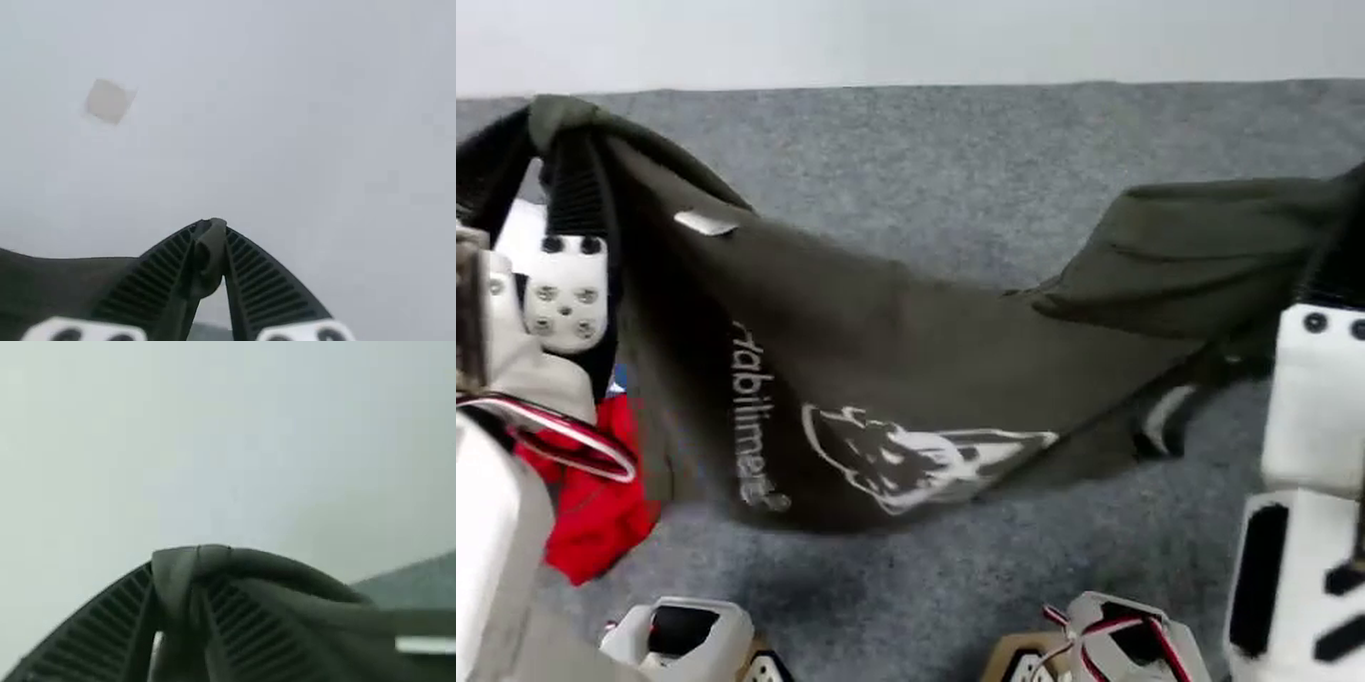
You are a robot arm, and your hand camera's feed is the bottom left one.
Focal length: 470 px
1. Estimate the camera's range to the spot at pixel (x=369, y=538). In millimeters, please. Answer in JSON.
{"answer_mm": 610}
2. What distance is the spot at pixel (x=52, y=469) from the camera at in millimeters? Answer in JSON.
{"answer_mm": 505}
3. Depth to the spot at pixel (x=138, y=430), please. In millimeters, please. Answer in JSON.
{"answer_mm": 504}
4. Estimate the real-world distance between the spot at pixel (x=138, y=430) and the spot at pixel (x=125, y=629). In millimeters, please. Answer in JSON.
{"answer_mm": 424}
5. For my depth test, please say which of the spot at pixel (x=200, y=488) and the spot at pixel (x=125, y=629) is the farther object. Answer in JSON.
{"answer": "spot at pixel (x=200, y=488)"}
